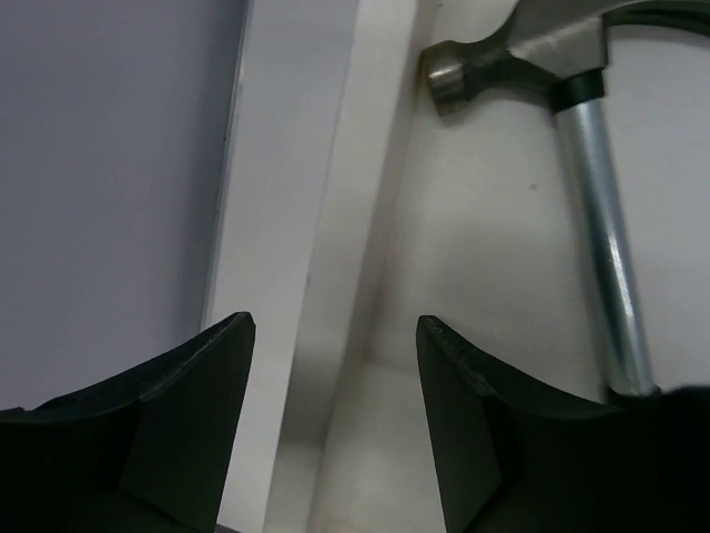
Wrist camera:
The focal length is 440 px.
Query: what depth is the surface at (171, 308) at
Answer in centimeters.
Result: That's 43.9 cm.
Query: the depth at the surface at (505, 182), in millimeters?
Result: Roughly 135 mm from the viewpoint.
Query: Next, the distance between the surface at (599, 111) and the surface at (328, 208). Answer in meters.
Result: It comes to 0.079 m.
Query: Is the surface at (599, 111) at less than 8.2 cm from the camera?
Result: no
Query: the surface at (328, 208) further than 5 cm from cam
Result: yes
